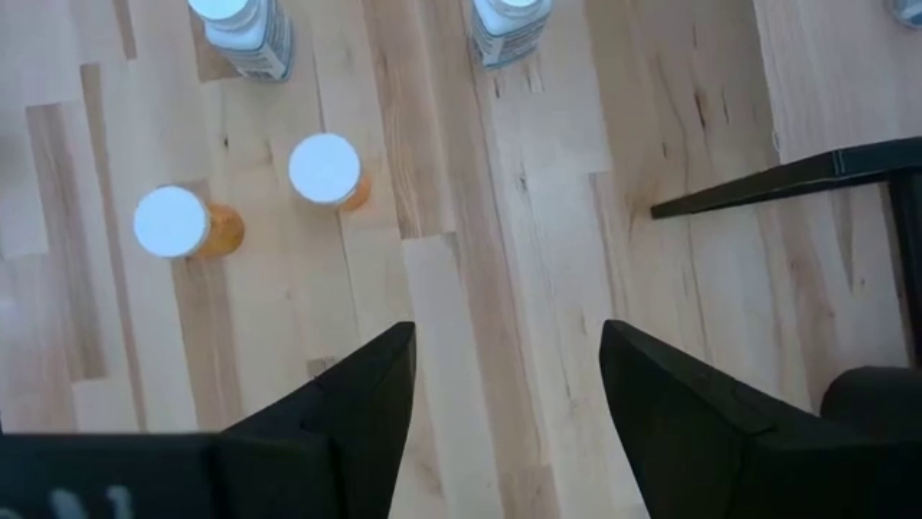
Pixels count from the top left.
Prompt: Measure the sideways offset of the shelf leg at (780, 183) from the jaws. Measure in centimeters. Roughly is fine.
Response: Approximately 14 cm to the right.

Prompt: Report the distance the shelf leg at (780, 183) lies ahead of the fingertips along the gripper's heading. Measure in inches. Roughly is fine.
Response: Close to 5 in.

